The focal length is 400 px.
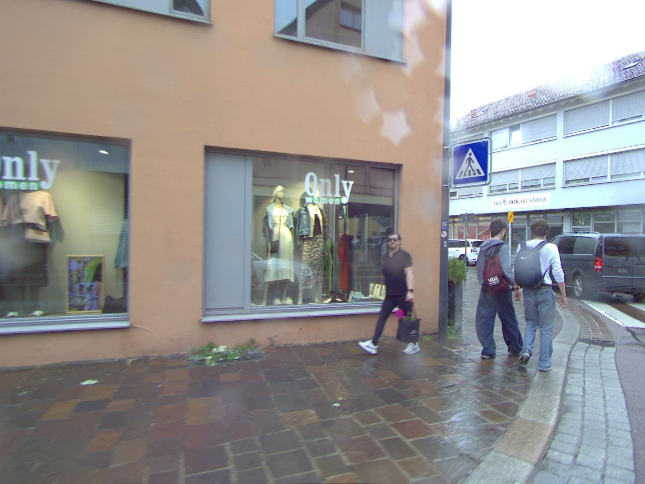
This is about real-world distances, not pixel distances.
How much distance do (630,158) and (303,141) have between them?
20.6 m

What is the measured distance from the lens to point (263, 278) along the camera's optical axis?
613cm

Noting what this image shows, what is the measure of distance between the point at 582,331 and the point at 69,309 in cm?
813

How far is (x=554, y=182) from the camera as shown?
22244mm

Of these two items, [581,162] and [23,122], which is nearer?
[23,122]

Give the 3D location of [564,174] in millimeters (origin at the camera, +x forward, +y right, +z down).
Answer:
(21851, 13636, -3629)

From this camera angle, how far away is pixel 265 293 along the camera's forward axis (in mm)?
6320

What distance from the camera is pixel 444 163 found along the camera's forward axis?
6.09 meters

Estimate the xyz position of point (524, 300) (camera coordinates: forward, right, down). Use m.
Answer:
(4.78, 2.49, 0.69)

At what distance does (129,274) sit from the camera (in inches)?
198

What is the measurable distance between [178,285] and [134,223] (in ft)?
3.01

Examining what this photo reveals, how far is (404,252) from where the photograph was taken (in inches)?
206

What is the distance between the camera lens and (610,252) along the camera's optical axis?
10.2 meters

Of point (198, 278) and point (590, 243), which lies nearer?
point (198, 278)

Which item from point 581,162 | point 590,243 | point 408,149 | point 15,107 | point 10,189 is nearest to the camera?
point 15,107

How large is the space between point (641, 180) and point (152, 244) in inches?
878

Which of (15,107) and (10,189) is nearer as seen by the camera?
(15,107)

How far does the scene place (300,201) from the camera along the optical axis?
662 centimetres

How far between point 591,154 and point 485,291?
20.4 metres

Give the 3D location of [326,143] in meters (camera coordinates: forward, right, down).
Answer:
(5.86, 0.06, -1.39)

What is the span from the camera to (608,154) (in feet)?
65.4

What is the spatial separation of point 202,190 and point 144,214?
765 millimetres

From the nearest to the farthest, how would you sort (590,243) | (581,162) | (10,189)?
(10,189)
(590,243)
(581,162)
